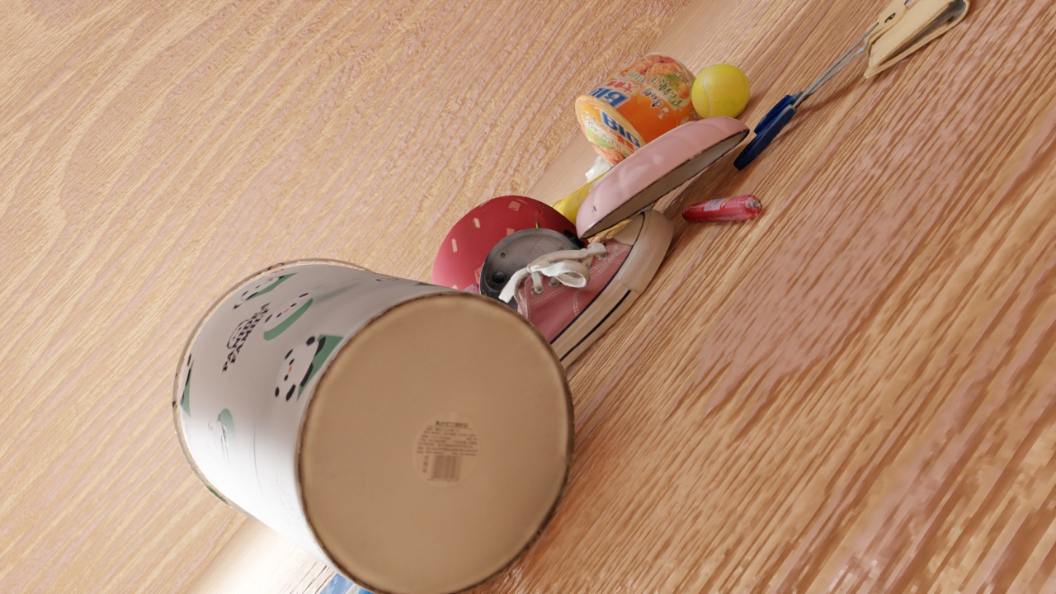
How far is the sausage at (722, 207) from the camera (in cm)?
63.2
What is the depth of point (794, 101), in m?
0.65
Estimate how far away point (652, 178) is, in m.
0.72
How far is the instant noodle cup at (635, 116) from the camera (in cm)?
95.1
